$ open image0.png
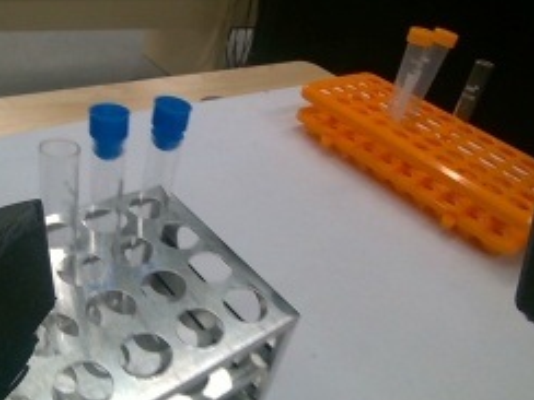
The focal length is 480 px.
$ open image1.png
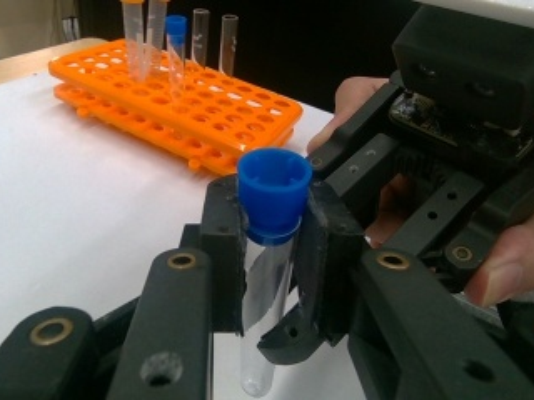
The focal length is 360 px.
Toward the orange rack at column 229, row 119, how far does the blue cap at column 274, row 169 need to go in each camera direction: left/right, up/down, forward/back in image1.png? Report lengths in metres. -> left 0.012m; up 0.067m; forward 0.239m
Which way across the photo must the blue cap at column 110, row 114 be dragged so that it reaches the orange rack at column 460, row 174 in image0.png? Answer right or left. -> right
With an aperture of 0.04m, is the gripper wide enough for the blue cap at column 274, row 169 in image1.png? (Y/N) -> Y
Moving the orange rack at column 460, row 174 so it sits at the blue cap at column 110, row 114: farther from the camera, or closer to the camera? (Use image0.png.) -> closer
